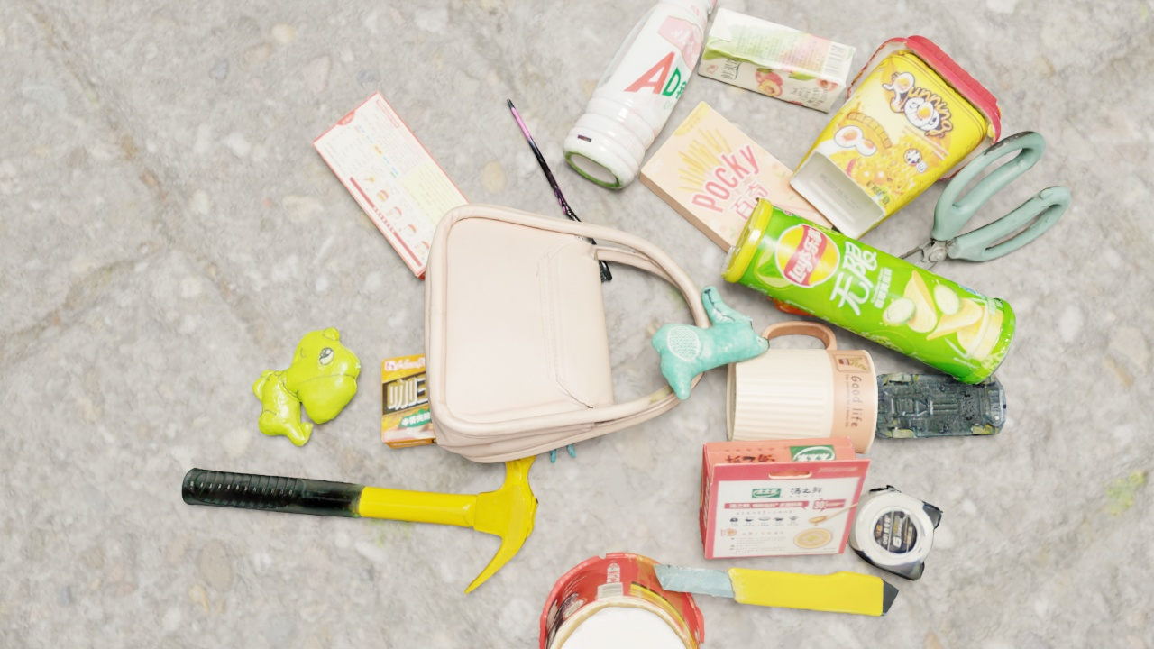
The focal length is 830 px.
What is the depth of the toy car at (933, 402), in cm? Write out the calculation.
Opposite edges: (878, 405), (1006, 405)
Actual span: about 10.6 cm
Span in the image = 1006 - 878 = 128 px
Depth = focal length * actual span / span in the image = 830 * 10.6 / 128 = 68.7 cm
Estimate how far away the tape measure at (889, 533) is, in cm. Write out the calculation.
Opposite edges: (854, 514), (931, 544)
Actual span: about 6.7 cm
Span in the image = sqrt((931 - 854)^2 + (544 - 514)^2) = 83 px
Depth = focal length * actual span / span in the image = 830 * 6.7 / 83 = 67.0 cm
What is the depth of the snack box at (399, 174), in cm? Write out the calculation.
Opposite edges: (314, 139), (423, 277)
Actual span: about 15.5 cm
Span in the image = sqrt((423 - 314)^2 + (277 - 139)^2) = 176 px
Depth = focal length * actual span / span in the image = 830 * 15.5 / 176 = 73.1 cm
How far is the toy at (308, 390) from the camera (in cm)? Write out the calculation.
Opposite edges: (259, 430), (350, 350)
Actual span: about 10.4 cm
Span in the image = sqrt((350 - 259)^2 + (430 - 350)^2) = 121 px
Depth = focal length * actual span / span in the image = 830 * 10.4 / 121 = 71.3 cm
